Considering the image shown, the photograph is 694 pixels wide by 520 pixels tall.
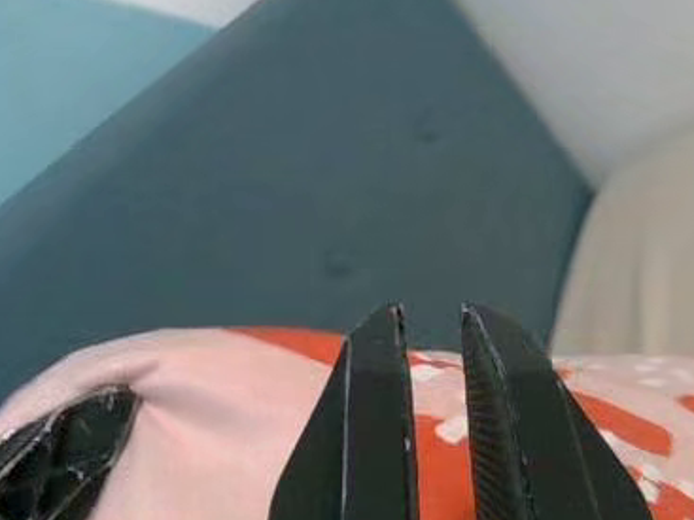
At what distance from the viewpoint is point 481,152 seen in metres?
0.840

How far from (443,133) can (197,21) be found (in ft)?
0.920

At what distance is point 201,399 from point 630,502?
0.119m

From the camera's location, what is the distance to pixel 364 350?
0.093 meters

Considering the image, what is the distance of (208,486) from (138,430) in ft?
0.079

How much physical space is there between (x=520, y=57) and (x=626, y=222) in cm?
24.8

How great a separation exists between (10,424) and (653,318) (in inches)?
27.38

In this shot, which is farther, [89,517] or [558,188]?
[558,188]

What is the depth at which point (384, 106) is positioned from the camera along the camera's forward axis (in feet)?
2.561

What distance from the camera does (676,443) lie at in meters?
0.179

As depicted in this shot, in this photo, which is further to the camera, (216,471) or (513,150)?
(513,150)

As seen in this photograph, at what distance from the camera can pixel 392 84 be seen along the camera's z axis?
79.6 centimetres

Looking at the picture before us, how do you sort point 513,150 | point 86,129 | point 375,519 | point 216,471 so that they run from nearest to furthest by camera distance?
point 375,519 → point 216,471 → point 86,129 → point 513,150

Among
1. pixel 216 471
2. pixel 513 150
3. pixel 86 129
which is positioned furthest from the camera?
pixel 513 150

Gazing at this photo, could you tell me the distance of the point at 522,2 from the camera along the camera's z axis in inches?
36.08

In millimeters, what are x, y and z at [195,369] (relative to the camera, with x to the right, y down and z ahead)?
(-36, 26, 183)

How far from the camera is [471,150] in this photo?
2.734 feet

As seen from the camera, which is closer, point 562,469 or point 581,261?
point 562,469

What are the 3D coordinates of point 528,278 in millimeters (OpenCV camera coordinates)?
(196, 20, 825)

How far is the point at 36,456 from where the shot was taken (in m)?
0.175

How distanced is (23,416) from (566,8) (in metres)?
0.862

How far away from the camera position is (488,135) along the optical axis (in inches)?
33.80

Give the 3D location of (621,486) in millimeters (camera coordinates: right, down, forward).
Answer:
(27, 23, 76)
